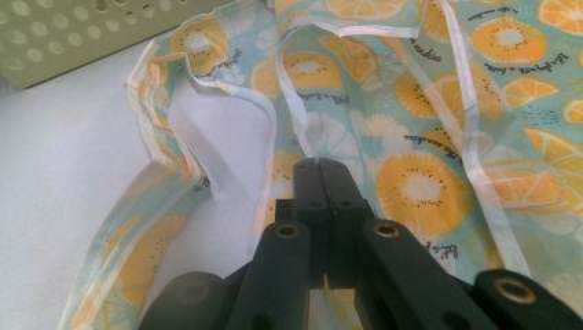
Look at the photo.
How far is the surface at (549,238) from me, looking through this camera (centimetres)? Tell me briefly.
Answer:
Estimated at 10.0 cm.
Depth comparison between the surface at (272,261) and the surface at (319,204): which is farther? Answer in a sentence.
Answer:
The surface at (319,204) is deeper.
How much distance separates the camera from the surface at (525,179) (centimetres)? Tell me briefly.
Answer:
Looks like 11.5 cm.
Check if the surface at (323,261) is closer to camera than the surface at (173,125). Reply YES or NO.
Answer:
YES.
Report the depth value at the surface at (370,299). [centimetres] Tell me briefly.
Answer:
About 6.9 cm.
